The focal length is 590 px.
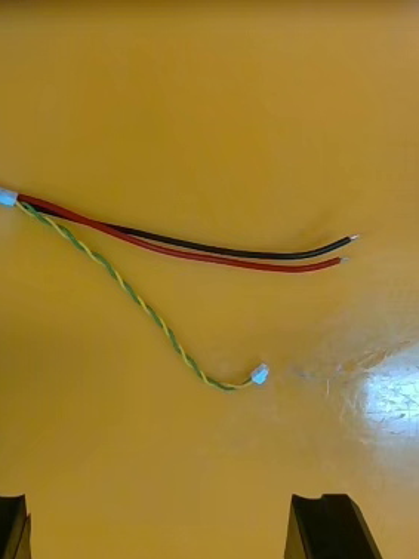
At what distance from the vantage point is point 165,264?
0.181 metres

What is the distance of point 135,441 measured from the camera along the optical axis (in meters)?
0.213

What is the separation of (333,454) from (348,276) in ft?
0.237

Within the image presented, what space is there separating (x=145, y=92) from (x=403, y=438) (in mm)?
151

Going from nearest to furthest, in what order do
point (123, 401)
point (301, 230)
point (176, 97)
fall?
point (176, 97)
point (301, 230)
point (123, 401)

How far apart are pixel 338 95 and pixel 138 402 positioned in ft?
0.391

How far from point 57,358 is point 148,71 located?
0.322 feet

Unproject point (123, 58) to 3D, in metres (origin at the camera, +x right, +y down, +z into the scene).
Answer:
(-0.023, -0.059, 0.151)

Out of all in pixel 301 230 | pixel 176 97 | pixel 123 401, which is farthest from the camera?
pixel 123 401

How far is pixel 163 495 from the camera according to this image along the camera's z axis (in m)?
0.226

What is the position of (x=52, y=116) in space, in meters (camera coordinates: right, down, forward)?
(-0.044, -0.045, 0.157)

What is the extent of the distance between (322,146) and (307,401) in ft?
0.295

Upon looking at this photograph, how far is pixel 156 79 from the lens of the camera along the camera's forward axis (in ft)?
0.506

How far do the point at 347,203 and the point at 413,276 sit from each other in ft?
0.111

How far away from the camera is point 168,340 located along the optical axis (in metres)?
0.194

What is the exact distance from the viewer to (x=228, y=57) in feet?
0.501

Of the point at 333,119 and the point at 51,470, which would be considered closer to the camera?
the point at 333,119

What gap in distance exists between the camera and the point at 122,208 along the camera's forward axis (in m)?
0.171

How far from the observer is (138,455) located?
21.6 cm

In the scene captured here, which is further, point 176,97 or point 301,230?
point 301,230

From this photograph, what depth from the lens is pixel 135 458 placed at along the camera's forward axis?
0.217 meters

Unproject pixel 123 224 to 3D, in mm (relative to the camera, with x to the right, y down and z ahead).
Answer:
(-26, -17, 173)

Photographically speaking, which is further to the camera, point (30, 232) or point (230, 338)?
point (230, 338)
